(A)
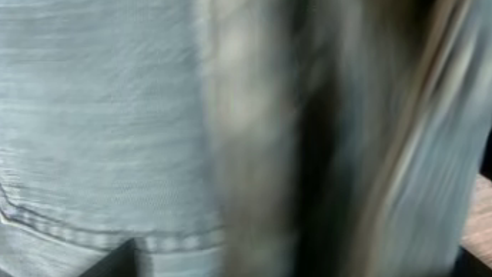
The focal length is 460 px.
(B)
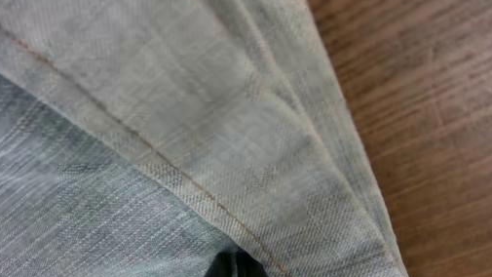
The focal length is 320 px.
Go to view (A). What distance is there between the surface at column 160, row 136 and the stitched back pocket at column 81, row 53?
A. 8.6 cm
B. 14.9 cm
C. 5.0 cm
C. 5.0 cm

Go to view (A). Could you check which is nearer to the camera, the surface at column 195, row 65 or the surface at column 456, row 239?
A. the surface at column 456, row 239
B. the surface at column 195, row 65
A. the surface at column 456, row 239

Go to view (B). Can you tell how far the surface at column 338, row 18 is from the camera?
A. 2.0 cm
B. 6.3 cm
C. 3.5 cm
B. 6.3 cm

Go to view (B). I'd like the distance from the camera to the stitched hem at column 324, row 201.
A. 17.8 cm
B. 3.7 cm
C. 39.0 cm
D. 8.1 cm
D. 8.1 cm

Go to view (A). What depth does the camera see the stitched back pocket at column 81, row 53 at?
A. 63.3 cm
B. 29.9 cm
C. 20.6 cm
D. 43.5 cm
C. 20.6 cm

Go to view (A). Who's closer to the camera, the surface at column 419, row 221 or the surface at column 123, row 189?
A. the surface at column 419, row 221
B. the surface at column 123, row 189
A. the surface at column 419, row 221

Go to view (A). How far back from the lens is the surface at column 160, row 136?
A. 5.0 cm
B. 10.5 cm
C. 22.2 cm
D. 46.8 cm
C. 22.2 cm

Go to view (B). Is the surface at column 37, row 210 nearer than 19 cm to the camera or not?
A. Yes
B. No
A. Yes

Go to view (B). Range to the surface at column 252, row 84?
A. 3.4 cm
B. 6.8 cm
B. 6.8 cm

